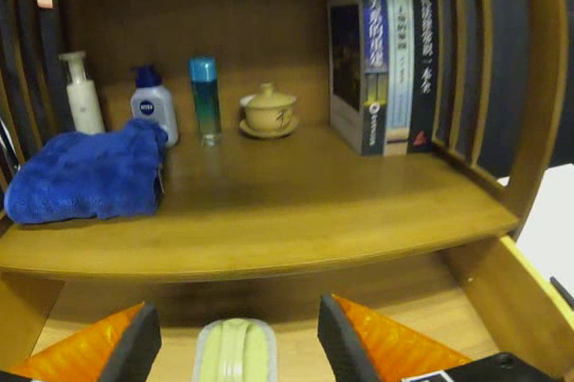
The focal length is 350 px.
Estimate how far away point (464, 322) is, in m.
0.284
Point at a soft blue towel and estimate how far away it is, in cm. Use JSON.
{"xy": [89, 176], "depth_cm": 31.4}
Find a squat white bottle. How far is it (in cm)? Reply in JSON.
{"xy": [153, 108], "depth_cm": 48.7}
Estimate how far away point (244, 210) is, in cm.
34.1
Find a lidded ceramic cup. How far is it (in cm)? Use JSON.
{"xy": [269, 112], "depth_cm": 48.5}
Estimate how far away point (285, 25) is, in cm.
50.5
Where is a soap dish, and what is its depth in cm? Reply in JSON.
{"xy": [235, 369], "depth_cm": 23.8}
